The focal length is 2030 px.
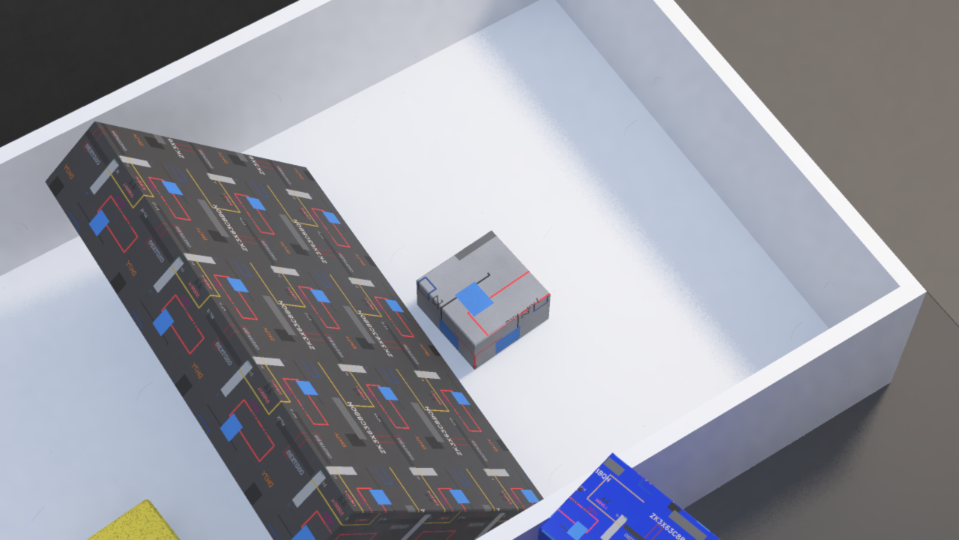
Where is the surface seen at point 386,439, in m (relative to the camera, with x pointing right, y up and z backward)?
(-0.053, -0.098, -1.175)

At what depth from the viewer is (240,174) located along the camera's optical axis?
1304 millimetres

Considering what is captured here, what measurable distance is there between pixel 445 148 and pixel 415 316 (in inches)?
5.41

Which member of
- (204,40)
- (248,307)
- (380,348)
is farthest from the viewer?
(204,40)

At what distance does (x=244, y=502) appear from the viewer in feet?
4.26

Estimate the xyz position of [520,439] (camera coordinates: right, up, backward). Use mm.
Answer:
(27, -110, -1322)

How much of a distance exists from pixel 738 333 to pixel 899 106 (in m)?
1.24

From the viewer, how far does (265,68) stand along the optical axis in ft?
4.50

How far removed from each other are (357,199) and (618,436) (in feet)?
0.83

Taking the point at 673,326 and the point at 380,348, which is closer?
the point at 380,348

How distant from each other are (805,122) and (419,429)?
1398 millimetres

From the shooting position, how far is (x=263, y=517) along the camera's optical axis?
111.9 centimetres

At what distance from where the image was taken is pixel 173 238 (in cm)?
117.4

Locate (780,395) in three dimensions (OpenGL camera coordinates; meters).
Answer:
(0.183, -0.076, -1.237)

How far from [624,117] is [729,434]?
302 millimetres

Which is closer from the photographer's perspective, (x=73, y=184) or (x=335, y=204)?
(x=73, y=184)

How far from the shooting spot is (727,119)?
1347 millimetres

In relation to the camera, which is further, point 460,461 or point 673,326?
point 673,326

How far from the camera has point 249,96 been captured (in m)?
1.39

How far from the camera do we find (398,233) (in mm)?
1401

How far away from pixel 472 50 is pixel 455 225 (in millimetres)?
150

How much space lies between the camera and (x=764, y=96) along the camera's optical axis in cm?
253.1

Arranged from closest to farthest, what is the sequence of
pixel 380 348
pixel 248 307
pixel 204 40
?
pixel 248 307 < pixel 380 348 < pixel 204 40
